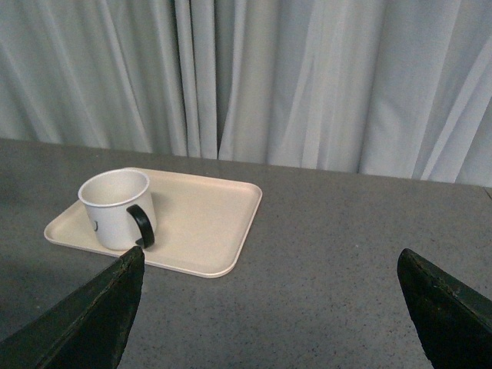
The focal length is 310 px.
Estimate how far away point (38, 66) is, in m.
0.686
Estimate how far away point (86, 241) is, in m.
0.459
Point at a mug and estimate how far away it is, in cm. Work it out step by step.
Pixel: (128, 204)
Opposite edges: (89, 215), (152, 205)
Span in pixels = √((152 - 89)² + (215 - 205)²) = 64 px
True span ≈ 8.3 cm
Depth = focal length × true span / span in pixels = 310 × 8.3 / 64 = 40.2 cm
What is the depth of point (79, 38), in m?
0.618
